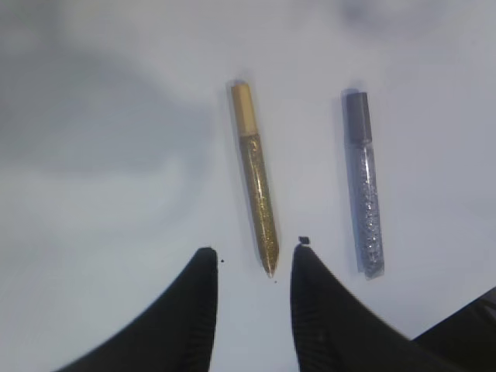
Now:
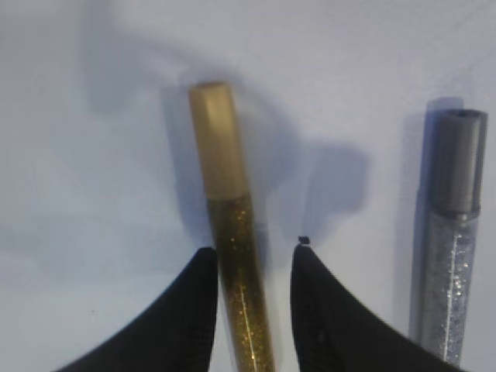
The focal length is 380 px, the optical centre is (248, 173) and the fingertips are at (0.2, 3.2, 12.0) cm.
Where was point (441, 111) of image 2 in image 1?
[348, 94]
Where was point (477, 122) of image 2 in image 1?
[361, 95]
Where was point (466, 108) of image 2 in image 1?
[359, 92]
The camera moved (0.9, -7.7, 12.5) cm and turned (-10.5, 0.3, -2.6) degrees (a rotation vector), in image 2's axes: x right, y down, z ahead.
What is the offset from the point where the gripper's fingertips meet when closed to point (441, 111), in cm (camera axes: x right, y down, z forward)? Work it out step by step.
In image 1: (348, 94)
Lens distortion: small
With the camera's turn undone = (348, 94) rotated by (10.5, -0.3, 2.6) degrees = (357, 23)
Parallax in y = 23 - 111 = -88 px
Pixels from centre = 23 - 173 = -150 px
Depth = (focal length * move down - pixels from centre * move ahead) / parallax = (380 * (-7.7) - (-150) * 12.5) / (-88) = (-2926 - (-1875)) / (-88) = -1051 / (-88) = 11.9 cm
Right of the camera = (x - centre x) * depth / focal length = (441 - 248) * 11.9 / 380 = 6.0 cm
Down from the camera = (y - centre y) * depth / focal length = (111 - 173) * 11.9 / 380 = -1.9 cm
Offset = (right, down, depth) - fingertips = (6.0, -1.9, 11.9) - (0.2, 3.2, 12.0) = (5.8, -5.1, -0.1) cm
Between the fingers? no
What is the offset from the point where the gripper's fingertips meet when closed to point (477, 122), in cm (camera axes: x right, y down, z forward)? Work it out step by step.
In image 1: (361, 95)
Lens distortion: small
With the camera's turn undone = (361, 95) rotated by (10.5, -0.3, 2.6) degrees = (370, 25)
Parallax in x = 370 - 477 = -107 px
Pixels from centre = 370 - 248 = 122 px
Depth = (focal length * move right - pixels from centre * move ahead) / parallax = (380 * 0.9 - 122 * 12.5) / (-107) = (342 - 1525) / (-107) = -1183 / (-107) = 11.1 cm
Right of the camera = (x - centre x) * depth / focal length = (477 - 248) * 11.1 / 380 = 6.7 cm
Down from the camera = (y - centre y) * depth / focal length = (122 - 173) * 11.1 / 380 = -1.5 cm
Offset = (right, down, depth) - fingertips = (6.7, -1.5, 11.1) - (0.2, 3.2, 12.0) = (6.5, -4.7, -0.9) cm
Between the fingers? no
